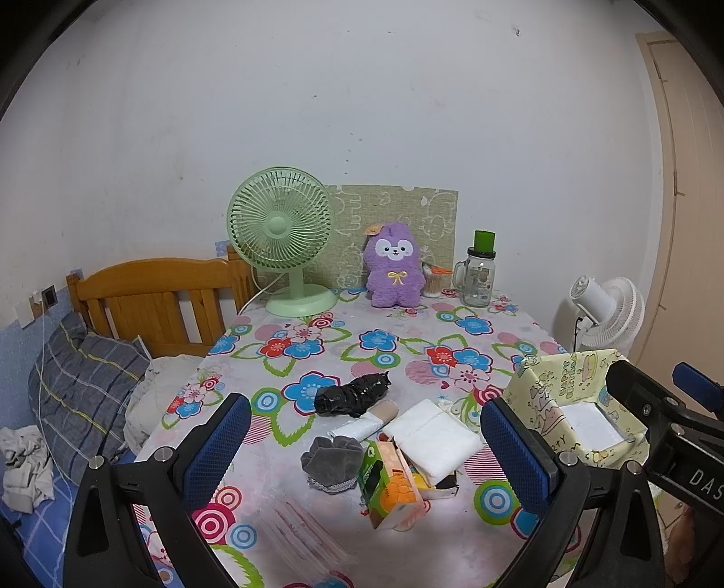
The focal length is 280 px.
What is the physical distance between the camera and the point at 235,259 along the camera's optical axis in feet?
2.26

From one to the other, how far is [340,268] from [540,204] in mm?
643

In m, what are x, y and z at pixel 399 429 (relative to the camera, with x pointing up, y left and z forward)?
(-0.116, -0.035, 0.269)

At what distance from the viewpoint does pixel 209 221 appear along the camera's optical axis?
0.68 meters

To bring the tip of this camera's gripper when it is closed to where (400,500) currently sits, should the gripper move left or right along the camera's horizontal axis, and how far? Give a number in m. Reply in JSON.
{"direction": "right", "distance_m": 0.028}

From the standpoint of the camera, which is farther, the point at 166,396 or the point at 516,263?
the point at 516,263

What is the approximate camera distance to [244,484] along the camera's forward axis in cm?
23.7

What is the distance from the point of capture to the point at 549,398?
21.5 centimetres

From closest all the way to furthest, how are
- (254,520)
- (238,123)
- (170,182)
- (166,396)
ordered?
(254,520) < (166,396) < (238,123) < (170,182)

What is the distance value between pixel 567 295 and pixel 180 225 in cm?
129.7

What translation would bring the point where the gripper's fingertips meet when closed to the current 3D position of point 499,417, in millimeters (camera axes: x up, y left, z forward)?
(-2, -49, -43)

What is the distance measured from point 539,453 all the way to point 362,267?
28.32 inches

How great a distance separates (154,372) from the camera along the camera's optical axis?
0.57 metres

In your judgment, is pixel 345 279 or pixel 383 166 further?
pixel 345 279

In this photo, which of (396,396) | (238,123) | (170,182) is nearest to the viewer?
(396,396)

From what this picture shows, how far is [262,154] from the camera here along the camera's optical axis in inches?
24.09

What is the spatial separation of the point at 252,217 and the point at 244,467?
42.4 centimetres

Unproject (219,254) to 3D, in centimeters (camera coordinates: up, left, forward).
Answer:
(17.7, 42.0, 71.4)

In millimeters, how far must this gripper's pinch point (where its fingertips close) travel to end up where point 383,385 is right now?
234

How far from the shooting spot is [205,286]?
723 millimetres

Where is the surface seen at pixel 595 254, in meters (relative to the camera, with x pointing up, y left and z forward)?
(0.223, -0.836, 0.737)

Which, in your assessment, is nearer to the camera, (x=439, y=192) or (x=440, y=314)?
(x=440, y=314)

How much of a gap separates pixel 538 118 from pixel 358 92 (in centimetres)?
54.4

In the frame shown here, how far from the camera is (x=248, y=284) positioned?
72.7 centimetres

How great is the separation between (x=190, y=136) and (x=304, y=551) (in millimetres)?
935

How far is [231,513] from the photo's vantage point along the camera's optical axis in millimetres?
202

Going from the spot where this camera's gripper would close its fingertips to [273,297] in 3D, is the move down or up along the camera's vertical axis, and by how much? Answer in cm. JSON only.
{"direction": "up", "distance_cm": 7.8}
